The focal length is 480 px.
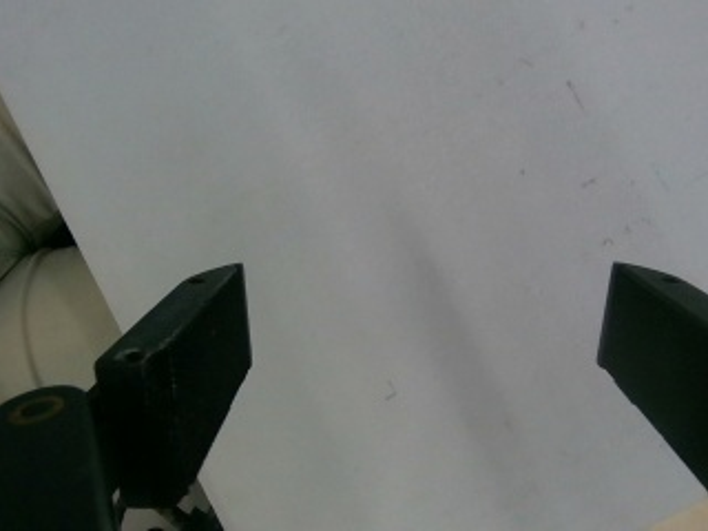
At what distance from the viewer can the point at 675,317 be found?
79 millimetres

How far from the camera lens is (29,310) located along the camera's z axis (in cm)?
36.3

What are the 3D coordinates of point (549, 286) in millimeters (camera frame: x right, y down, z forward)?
(86, 9, 206)

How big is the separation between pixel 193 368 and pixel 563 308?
0.568 ft

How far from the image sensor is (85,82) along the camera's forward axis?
0.240m

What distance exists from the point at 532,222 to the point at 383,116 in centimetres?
8.2

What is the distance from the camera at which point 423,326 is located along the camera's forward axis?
21.4cm

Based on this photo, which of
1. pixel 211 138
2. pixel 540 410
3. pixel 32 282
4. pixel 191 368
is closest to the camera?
pixel 191 368

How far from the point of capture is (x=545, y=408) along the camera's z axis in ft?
0.675

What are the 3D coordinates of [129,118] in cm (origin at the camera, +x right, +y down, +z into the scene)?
(-10.7, -7.1, 23.6)

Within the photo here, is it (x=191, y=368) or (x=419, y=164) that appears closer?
(x=191, y=368)

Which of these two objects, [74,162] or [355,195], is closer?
[355,195]

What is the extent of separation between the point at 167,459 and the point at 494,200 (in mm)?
175

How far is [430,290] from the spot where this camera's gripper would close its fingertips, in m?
0.104

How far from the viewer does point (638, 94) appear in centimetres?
20.2

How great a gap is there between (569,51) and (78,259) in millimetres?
378

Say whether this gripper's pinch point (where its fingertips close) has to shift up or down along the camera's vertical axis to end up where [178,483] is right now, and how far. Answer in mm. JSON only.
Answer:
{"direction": "down", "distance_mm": 26}

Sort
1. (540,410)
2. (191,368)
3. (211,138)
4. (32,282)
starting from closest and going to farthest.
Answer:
(191,368) → (540,410) → (211,138) → (32,282)

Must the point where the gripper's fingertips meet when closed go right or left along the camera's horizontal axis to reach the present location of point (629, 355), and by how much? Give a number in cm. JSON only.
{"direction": "right", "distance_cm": 3.9}

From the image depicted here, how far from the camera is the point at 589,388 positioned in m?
0.203

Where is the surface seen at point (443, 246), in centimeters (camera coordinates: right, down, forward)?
(4.0, -0.8, 21.3)

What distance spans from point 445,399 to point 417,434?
21 millimetres

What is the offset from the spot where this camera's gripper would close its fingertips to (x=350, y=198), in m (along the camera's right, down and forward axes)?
(-0.016, -0.037, 0.108)

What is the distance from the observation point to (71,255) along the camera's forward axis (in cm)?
40.5

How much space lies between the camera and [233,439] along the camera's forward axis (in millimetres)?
225

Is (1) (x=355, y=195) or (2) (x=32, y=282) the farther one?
(2) (x=32, y=282)

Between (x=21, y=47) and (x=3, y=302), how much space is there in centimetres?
20.7
